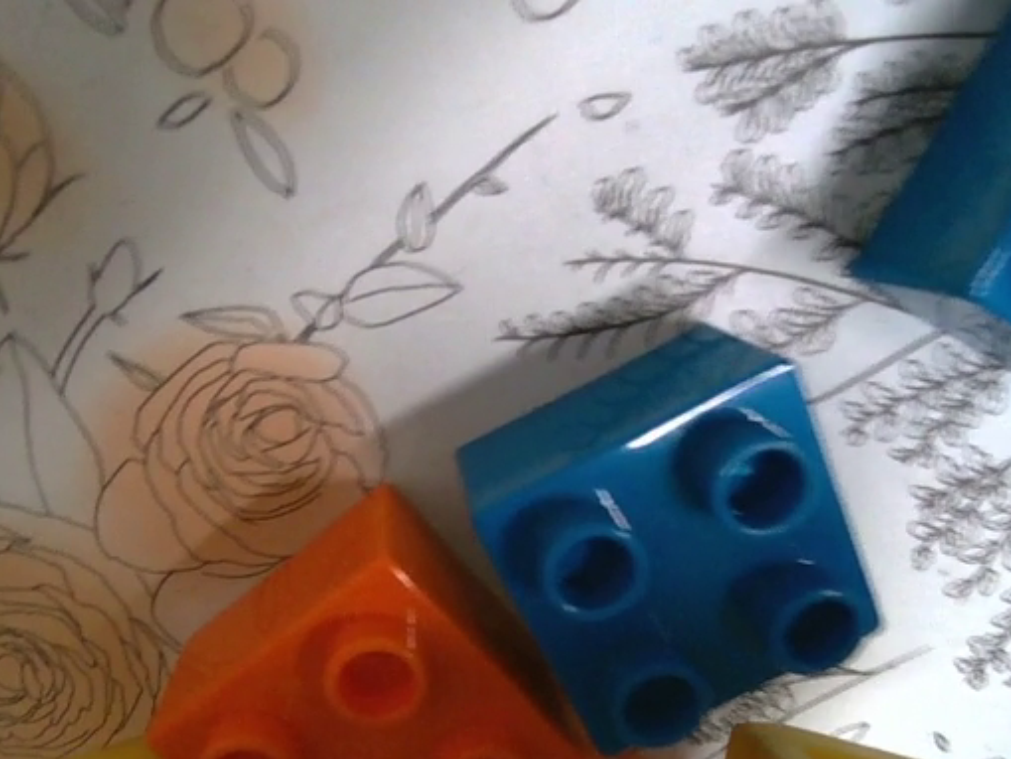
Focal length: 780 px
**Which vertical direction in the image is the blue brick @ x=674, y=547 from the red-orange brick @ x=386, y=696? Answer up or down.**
up

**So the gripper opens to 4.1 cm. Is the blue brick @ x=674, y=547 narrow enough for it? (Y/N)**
Y.

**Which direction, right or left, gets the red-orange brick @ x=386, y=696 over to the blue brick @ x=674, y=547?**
right

